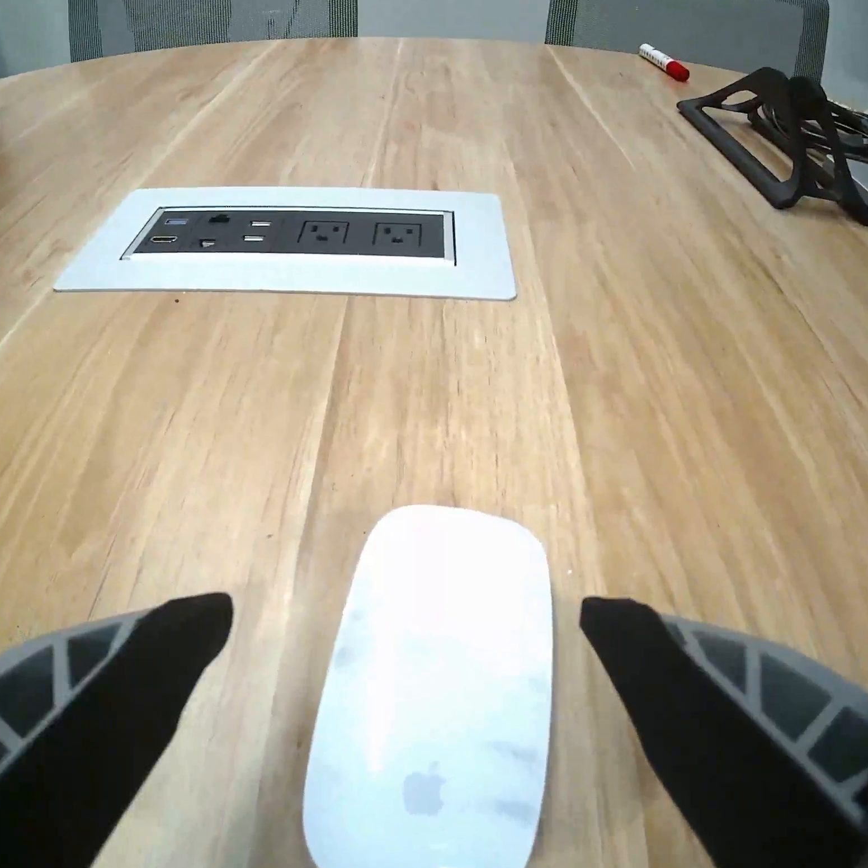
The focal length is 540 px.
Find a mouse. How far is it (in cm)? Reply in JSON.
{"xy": [424, 787], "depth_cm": 12.1}
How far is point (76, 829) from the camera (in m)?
0.062
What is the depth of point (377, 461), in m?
0.202
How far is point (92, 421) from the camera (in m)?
0.213
